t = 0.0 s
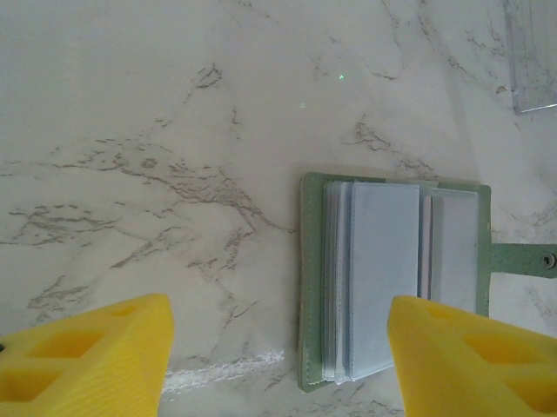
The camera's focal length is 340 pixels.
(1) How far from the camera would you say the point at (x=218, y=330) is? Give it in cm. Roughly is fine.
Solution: 15 centimeters
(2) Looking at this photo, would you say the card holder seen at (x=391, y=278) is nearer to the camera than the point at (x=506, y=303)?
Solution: yes
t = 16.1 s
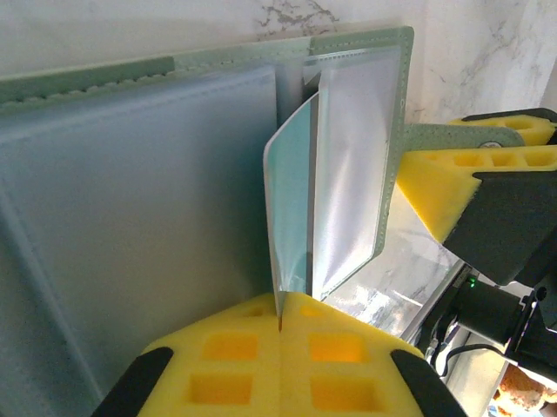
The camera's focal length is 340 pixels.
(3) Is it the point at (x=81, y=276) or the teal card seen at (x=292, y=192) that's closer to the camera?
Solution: the point at (x=81, y=276)
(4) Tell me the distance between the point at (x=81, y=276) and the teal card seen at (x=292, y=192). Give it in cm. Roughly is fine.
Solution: 6 centimeters
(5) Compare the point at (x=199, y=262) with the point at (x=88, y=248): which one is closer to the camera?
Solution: the point at (x=88, y=248)
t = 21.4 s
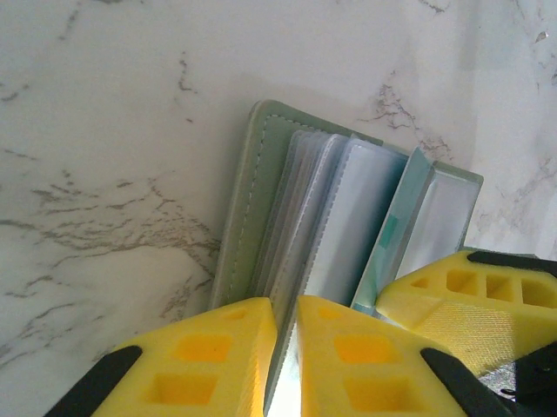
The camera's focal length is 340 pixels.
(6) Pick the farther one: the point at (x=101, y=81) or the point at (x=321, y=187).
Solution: the point at (x=321, y=187)
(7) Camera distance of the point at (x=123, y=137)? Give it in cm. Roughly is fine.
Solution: 7 centimeters
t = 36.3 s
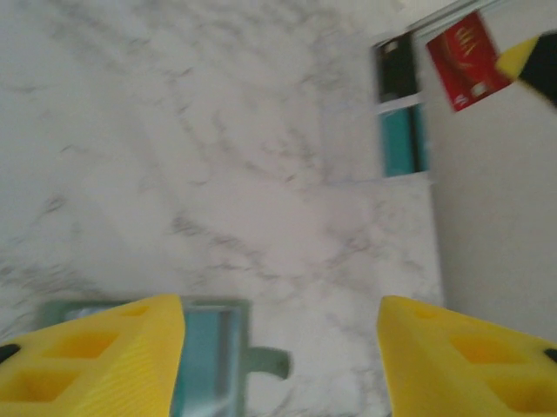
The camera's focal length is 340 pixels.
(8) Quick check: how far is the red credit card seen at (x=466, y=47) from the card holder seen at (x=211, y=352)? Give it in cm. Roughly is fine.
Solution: 36 centimeters
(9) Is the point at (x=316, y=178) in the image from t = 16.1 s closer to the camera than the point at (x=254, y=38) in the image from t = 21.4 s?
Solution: no
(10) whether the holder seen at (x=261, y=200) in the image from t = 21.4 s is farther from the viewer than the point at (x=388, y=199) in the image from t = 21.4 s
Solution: no
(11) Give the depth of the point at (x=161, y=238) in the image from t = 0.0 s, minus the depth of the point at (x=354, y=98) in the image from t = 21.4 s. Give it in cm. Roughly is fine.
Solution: 3 centimeters
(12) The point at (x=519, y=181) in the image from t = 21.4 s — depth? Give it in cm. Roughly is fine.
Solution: 25 centimeters
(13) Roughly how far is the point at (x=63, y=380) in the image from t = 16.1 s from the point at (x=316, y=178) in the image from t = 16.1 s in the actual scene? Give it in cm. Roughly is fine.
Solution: 8 centimeters
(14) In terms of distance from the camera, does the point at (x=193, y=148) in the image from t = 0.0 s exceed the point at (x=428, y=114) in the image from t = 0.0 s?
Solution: no
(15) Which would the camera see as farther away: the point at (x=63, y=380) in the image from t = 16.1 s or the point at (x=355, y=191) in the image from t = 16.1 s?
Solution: the point at (x=355, y=191) in the image from t = 16.1 s
